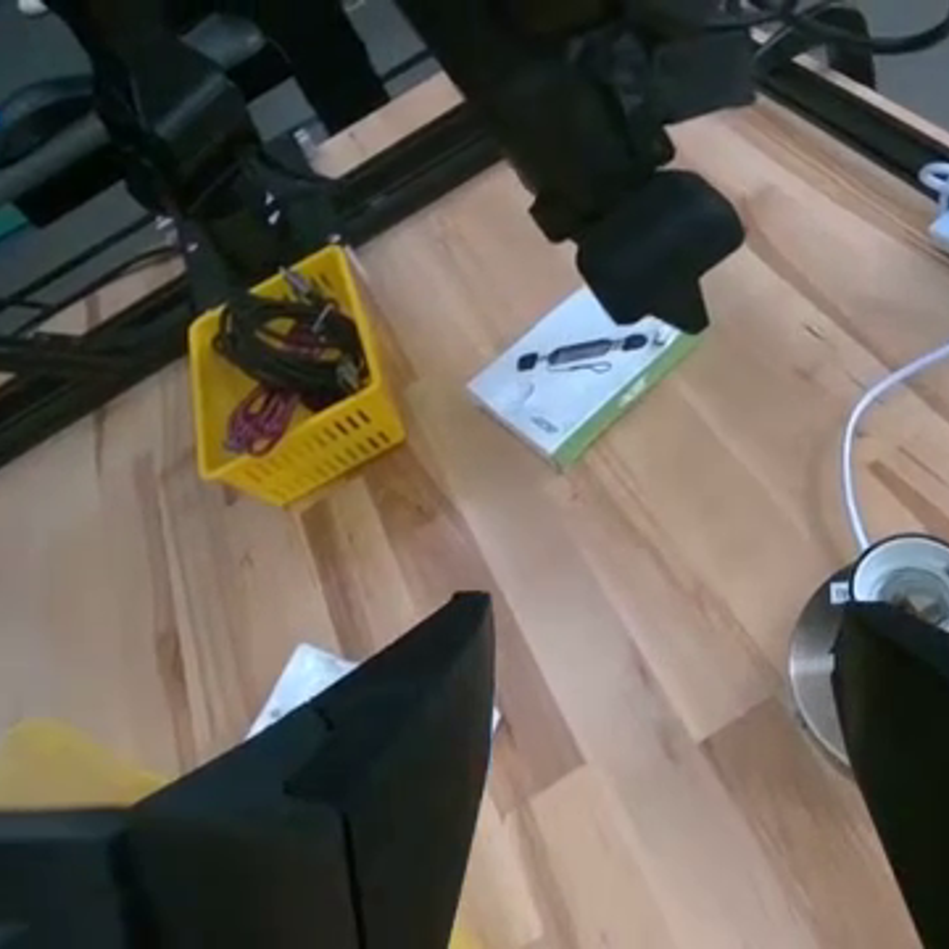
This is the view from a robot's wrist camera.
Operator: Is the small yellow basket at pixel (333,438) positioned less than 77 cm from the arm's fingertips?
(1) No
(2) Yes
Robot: 2
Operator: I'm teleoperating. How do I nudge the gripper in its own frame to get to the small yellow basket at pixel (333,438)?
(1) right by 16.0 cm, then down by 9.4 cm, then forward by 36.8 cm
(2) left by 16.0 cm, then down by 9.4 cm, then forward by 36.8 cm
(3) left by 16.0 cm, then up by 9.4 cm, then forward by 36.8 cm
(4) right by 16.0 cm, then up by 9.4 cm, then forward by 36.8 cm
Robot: 2
